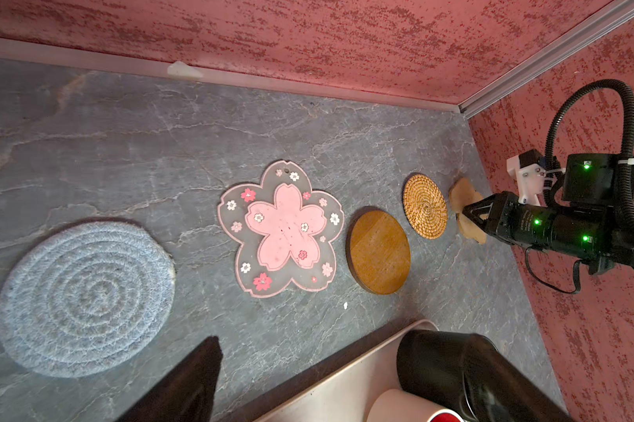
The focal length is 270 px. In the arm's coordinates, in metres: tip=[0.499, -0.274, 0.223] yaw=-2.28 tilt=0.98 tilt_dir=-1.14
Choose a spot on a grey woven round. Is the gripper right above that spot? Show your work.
Grey woven round: pixel (84, 304)
Going straight down, the gripper lands at: (229, 328)
Gap right in the picture ≈ -0.110 m
Gap up in the picture ≈ 0.018 m
Picture right, in the arm's axes = (cos(yaw), sin(yaw)) = (cos(-2.28), sin(-2.28)) = (-0.651, -0.759)
Picture up, in the arm's axes = (-sin(yaw), cos(yaw)) = (0.759, -0.651)
Move = gap right * picture right + gap up * picture up = -0.110 * (-0.651, -0.759) + 0.018 * (0.759, -0.651) = (0.085, 0.072) m
Goal = tip + move = (0.499, -0.274) + (0.085, 0.072) = (0.584, -0.202) m
Length of the move = sqrt(0.085^2 + 0.072^2) = 0.111 m
Lined up (within 0.02 m)? 0.111 >= 0.02, so no
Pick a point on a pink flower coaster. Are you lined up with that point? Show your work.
Pink flower coaster: pixel (283, 219)
Going straight down, the gripper lands at: (229, 328)
Gap right in the picture ≈ 0.045 m
Gap up in the picture ≈ 0.109 m
Picture right, in the arm's axes = (cos(yaw), sin(yaw)) = (cos(-2.28), sin(-2.28)) = (-0.651, -0.759)
Picture up, in the arm's axes = (-sin(yaw), cos(yaw)) = (0.759, -0.651)
Move = gap right * picture right + gap up * picture up = 0.045 * (-0.651, -0.759) + 0.109 * (0.759, -0.651) = (0.053, -0.105) m
Goal = tip + move = (0.499, -0.274) + (0.053, -0.105) = (0.552, -0.379) m
Length of the move = sqrt(0.053^2 + (-0.105)^2) = 0.118 m
Lined up (within 0.02 m)? 0.118 >= 0.02, so no
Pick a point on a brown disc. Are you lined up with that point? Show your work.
Brown disc: pixel (377, 247)
Going straight down, the gripper lands at: (229, 328)
Gap right in the picture ≈ 0.179 m
Gap up in the picture ≈ 0.092 m
Picture right, in the arm's axes = (cos(yaw), sin(yaw)) = (cos(-2.28), sin(-2.28)) = (-0.651, -0.759)
Picture up, in the arm's axes = (-sin(yaw), cos(yaw)) = (0.759, -0.651)
Move = gap right * picture right + gap up * picture up = 0.179 * (-0.651, -0.759) + 0.092 * (0.759, -0.651) = (-0.047, -0.196) m
Goal = tip + move = (0.499, -0.274) + (-0.047, -0.196) = (0.452, -0.470) m
Length of the move = sqrt((-0.047)^2 + (-0.196)^2) = 0.202 m
Lined up (within 0.02 m)? 0.202 >= 0.02, so no
